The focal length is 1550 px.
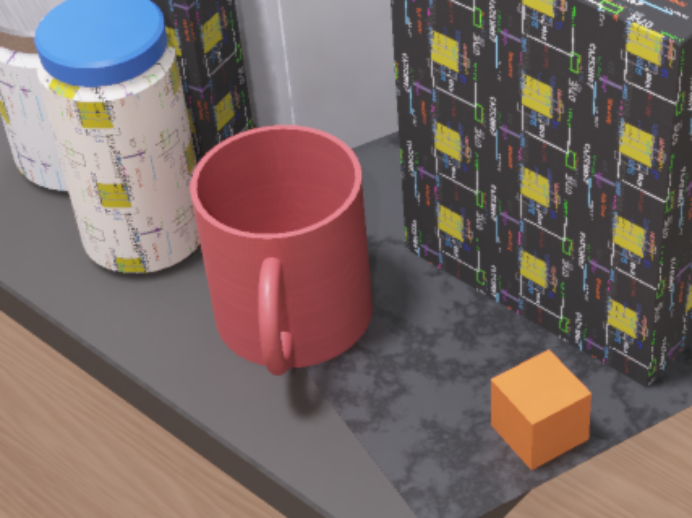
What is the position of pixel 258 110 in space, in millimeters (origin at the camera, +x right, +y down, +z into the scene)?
(-52, -88, 923)

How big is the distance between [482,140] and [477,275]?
9.5cm

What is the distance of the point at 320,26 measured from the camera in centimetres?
85.3

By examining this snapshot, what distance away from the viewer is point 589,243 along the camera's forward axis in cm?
73.7

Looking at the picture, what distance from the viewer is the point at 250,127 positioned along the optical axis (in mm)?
899

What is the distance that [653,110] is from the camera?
656 millimetres

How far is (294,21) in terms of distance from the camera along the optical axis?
84.3cm

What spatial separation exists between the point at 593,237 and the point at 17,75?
32.9cm

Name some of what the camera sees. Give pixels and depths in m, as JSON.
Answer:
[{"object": "box", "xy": [571, 117], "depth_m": 0.696}, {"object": "jar", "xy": [120, 128], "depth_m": 0.779}, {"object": "block", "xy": [540, 408], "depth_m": 0.721}, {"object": "mug", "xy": [292, 264], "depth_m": 0.747}]

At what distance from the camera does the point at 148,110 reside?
30.68 inches

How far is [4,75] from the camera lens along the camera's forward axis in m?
0.854

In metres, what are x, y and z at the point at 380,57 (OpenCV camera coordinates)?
(0.019, -0.115, 0.886)

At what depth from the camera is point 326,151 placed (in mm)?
791
